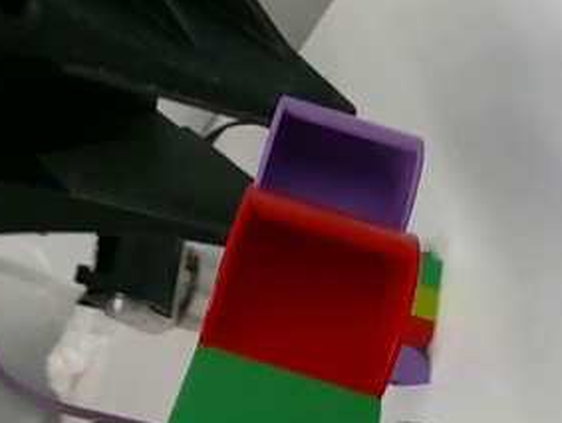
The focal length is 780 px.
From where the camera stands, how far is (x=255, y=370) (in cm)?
12.4

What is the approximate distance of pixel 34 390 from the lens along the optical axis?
136.4 cm

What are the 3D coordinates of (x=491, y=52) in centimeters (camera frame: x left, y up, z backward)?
(-13.2, 9.8, -51.1)

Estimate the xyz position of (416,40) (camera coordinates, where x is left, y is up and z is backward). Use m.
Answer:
(-0.099, 0.123, -0.595)

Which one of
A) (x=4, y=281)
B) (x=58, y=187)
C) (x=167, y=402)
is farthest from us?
(x=4, y=281)

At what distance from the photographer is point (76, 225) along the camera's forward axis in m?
0.215

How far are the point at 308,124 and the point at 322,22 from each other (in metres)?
0.608

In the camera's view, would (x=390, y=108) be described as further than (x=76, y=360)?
No

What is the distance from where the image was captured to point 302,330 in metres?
0.128

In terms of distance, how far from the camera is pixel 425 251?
500 millimetres

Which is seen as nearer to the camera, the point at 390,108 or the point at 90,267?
the point at 90,267

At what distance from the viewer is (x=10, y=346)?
4.179 feet

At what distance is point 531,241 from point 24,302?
0.949 meters

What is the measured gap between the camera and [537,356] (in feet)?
1.286

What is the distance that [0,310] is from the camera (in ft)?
3.955

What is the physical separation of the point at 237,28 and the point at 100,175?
0.175ft

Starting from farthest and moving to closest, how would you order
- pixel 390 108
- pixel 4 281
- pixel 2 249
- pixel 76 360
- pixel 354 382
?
pixel 4 281, pixel 76 360, pixel 390 108, pixel 2 249, pixel 354 382

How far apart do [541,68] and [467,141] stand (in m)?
0.063

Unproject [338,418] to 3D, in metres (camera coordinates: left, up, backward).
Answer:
(-0.009, -0.032, -0.119)

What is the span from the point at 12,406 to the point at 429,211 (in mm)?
1106

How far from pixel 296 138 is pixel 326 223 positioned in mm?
38

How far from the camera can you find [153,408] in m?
0.817

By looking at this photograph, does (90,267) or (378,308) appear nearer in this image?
(378,308)
